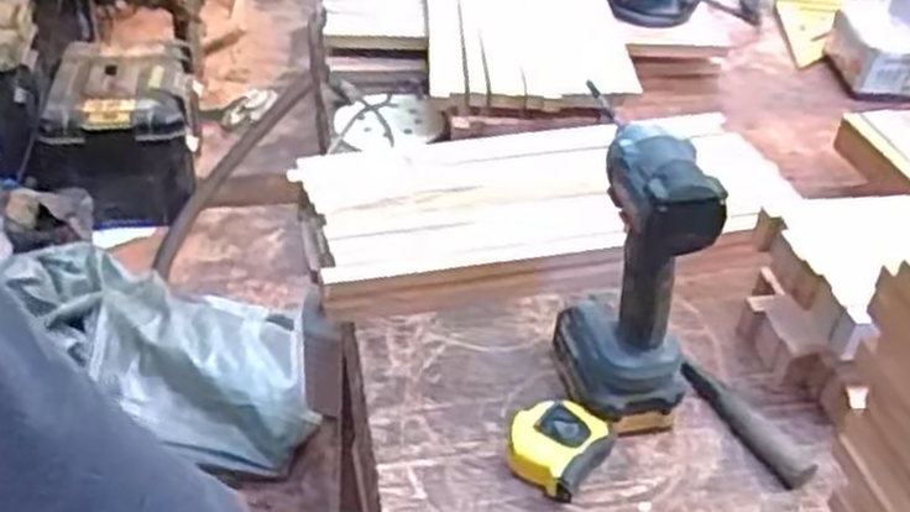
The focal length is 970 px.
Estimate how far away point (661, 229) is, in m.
0.71
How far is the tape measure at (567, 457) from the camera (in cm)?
74.5
